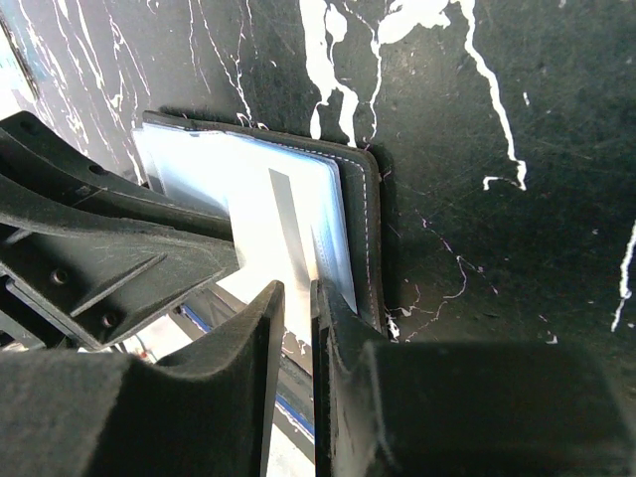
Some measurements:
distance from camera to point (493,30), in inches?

3.1 in

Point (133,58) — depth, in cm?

20.1 cm

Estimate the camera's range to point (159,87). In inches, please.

7.7 in

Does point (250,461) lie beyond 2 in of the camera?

yep

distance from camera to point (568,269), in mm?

90 mm

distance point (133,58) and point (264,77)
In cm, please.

10.9 cm

